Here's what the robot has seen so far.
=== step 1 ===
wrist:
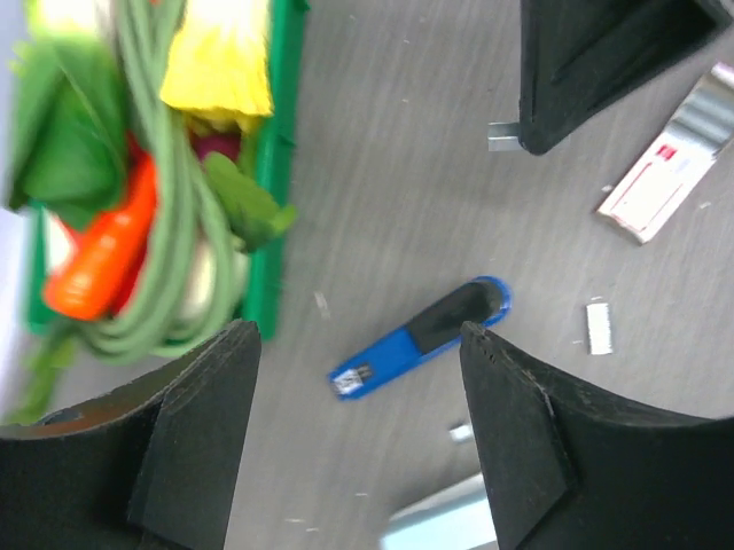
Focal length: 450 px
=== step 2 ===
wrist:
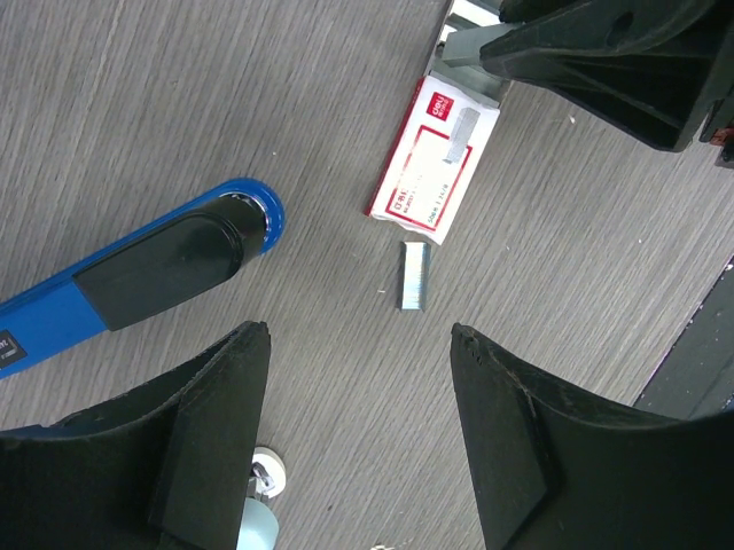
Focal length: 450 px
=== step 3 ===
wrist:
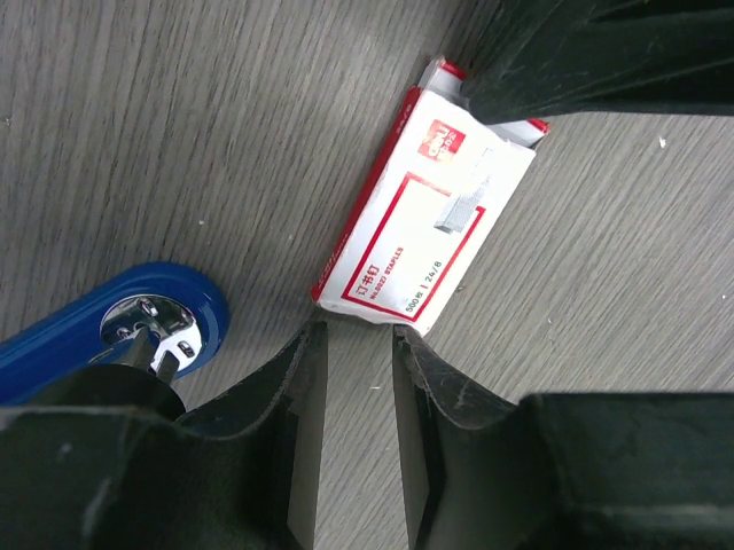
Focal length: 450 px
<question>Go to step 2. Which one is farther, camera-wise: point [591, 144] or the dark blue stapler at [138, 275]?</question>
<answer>Point [591, 144].</answer>
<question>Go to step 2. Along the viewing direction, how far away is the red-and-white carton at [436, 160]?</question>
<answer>0.206 meters.</answer>
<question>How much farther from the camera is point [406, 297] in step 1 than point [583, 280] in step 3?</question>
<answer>0.203 meters.</answer>
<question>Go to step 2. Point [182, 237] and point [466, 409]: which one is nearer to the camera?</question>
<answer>Point [466, 409].</answer>
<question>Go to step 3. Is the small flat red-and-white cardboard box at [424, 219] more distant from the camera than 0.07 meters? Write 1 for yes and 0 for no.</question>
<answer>1</answer>
